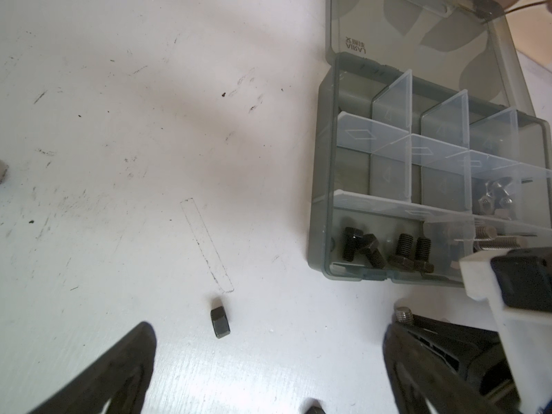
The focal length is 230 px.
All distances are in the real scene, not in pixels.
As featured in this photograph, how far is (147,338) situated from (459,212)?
0.269 meters

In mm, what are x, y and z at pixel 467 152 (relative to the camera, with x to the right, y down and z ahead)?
(194, -52, 240)

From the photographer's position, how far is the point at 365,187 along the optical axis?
0.267 m

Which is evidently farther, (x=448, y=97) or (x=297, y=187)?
(x=448, y=97)

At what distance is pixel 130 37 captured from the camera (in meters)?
0.216

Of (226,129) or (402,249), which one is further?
(402,249)

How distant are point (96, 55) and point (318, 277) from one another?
288 millimetres

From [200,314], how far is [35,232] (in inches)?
5.67

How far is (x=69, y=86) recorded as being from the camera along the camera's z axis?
0.642 ft

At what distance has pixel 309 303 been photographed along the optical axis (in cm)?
23.3

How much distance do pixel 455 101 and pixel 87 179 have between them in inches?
14.79

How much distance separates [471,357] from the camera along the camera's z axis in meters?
0.194

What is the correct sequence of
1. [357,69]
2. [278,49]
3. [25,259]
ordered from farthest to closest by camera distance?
[278,49] > [357,69] > [25,259]

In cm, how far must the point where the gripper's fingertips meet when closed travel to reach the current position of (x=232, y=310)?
12.8

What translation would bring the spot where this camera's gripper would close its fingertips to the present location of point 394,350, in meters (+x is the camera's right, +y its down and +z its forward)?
(0.047, 0.001, -0.006)

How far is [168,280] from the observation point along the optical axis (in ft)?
0.654

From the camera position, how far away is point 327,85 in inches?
9.27

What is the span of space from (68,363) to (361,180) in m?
0.308

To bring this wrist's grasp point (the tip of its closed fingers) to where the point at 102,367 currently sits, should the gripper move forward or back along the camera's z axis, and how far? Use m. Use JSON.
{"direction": "back", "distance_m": 0.026}

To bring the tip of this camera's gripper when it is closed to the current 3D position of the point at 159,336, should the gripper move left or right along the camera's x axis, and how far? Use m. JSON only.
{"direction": "left", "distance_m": 0.096}

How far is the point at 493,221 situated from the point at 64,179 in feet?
1.318

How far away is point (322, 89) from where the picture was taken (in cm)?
25.5

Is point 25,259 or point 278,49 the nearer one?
point 25,259

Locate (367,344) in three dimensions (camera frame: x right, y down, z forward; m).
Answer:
(0.095, 0.135, 0.245)

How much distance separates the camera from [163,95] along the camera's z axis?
8.59 inches

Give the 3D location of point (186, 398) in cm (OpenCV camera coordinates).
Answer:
(-7.6, 15.1, 19.2)

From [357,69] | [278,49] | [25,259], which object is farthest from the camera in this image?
[278,49]
